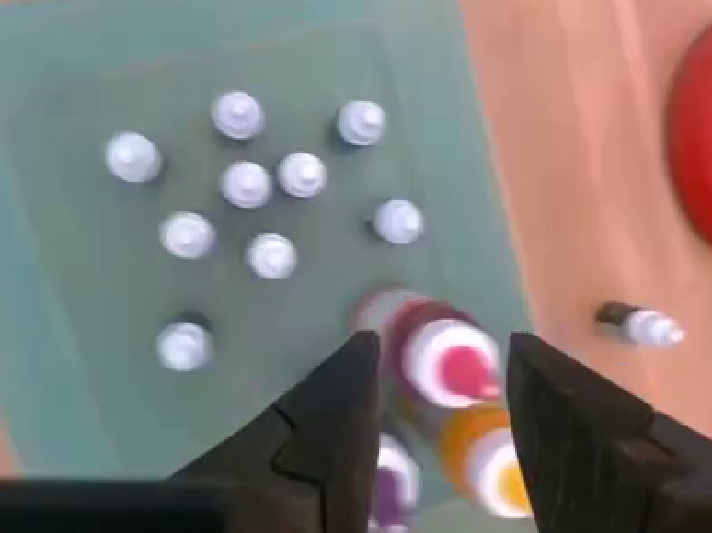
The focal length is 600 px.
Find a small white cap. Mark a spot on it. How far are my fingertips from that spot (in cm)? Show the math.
Where the fingertips would meet: at (450, 373), depth ≈ 10.9 cm
Small white cap: at (273, 260), depth ≈ 23.1 cm
Ahead = object depth - fingertip depth = 23.1 - 10.9 = 12.2 cm
Right of the fingertips ≈ -5.6 cm
Down from the fingertips ≈ -2.3 cm
Total distance = √(ahead² + right² + down²) = √(12.2² + (-5.6)² + (-2.3)²) = 13.6 cm
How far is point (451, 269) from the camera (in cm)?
29.0
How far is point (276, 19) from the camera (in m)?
0.262
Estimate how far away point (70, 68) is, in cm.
24.4
